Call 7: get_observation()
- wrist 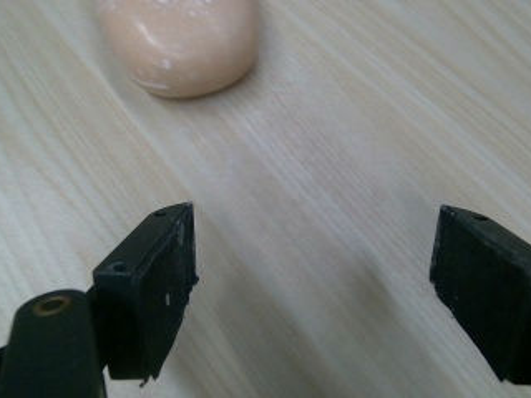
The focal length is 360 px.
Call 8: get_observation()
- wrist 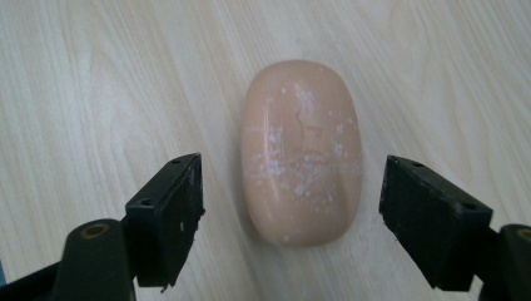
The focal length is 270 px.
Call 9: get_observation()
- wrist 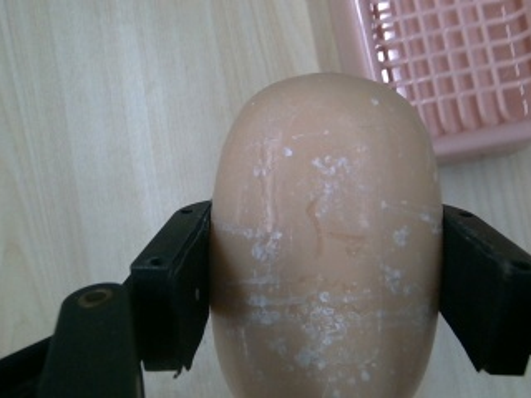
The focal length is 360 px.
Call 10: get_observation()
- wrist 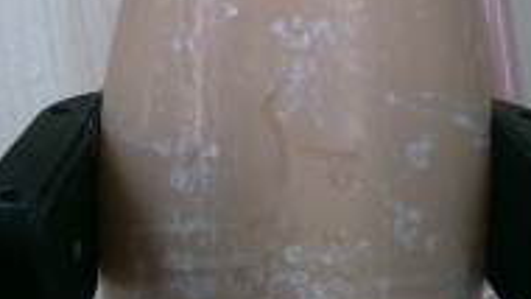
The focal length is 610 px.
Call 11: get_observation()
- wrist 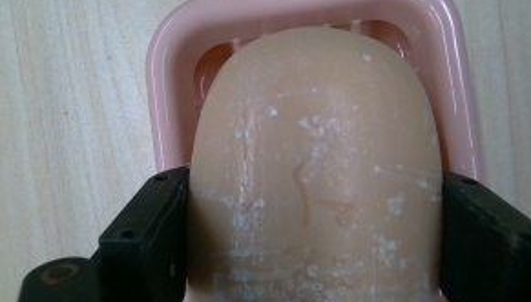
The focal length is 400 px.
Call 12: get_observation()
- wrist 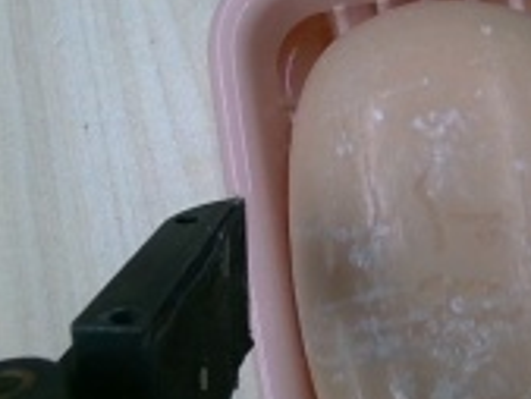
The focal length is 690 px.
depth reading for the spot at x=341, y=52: 11.8 cm
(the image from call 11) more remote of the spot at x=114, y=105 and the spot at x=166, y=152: the spot at x=114, y=105
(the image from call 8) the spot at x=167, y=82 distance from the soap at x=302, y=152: 8.5 cm
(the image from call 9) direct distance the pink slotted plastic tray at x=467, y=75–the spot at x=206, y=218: 13.4 cm
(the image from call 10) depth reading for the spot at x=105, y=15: 18.0 cm
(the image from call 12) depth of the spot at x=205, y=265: 8.2 cm
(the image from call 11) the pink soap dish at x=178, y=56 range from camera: 10.8 cm
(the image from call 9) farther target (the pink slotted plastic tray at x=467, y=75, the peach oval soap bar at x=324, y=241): the pink slotted plastic tray
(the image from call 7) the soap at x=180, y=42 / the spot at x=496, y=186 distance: 12.7 cm
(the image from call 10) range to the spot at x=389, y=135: 7.6 cm
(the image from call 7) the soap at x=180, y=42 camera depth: 11.9 cm
